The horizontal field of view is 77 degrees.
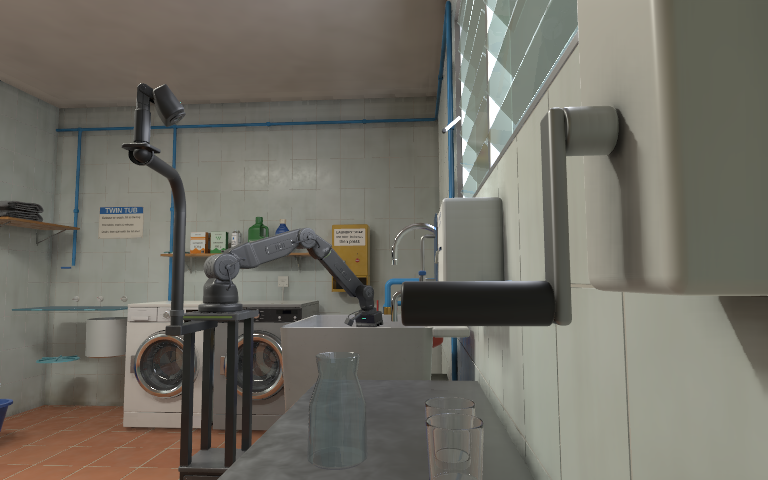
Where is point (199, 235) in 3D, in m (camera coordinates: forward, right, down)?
(3.770, -1.441, -0.035)

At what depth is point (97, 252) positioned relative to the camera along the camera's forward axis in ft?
13.24

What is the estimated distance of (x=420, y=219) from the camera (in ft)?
12.66

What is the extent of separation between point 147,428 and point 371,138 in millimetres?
2688

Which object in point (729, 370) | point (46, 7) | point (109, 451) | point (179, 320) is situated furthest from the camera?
point (109, 451)

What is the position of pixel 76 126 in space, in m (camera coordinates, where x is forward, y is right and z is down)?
(4.142, -2.639, -0.974)

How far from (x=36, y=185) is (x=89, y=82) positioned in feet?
3.26

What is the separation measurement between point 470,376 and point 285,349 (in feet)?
2.02

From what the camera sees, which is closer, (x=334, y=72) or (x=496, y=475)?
(x=496, y=475)

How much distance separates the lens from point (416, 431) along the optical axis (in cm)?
91.7

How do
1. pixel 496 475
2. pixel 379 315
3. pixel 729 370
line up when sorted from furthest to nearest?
1. pixel 379 315
2. pixel 496 475
3. pixel 729 370

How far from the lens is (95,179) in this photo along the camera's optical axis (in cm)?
408.9

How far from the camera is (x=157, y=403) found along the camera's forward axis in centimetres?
329.5

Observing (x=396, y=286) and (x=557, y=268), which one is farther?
(x=396, y=286)

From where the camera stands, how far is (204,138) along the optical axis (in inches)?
159.40

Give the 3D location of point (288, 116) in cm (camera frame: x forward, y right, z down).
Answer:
(401.1, -79.3, -102.6)

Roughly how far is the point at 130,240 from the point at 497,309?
4371 mm

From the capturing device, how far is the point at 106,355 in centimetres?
346.4

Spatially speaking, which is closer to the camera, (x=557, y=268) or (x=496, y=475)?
(x=557, y=268)

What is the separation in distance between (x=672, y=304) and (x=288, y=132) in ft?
12.87

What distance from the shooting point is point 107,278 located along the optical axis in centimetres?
401.0

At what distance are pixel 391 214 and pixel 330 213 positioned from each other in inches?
19.52

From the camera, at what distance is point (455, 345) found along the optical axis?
2101 mm
